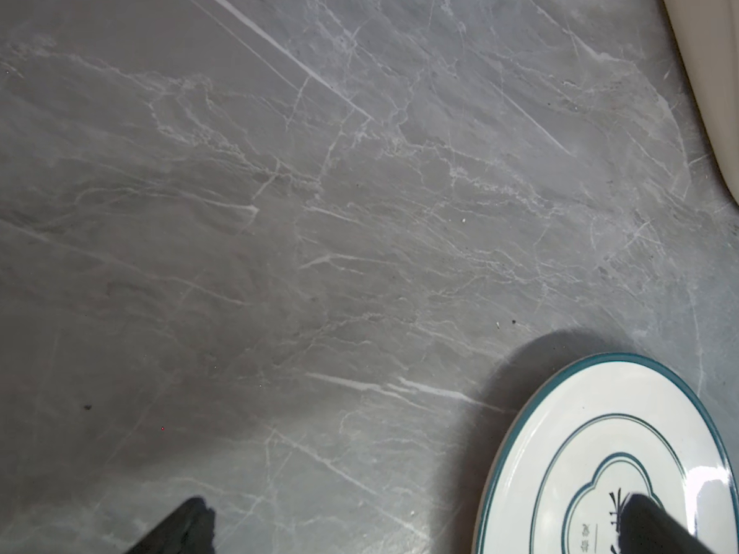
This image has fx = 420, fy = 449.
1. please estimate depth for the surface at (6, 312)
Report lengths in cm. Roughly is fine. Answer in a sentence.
From the viewpoint of this photo, the surface at (6, 312) is 15 cm away.
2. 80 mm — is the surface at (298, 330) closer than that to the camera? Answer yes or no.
no
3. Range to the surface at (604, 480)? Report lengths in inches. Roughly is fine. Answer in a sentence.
From the viewpoint of this photo, the surface at (604, 480) is 8 in away.
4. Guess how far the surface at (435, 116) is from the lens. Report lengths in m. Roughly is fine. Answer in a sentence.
From where the picture was taken, the surface at (435, 116) is about 0.21 m away.
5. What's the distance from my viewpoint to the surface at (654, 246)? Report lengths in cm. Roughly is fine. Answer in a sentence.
The surface at (654, 246) has a depth from the camera of 25 cm.
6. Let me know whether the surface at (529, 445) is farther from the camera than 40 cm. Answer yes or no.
no
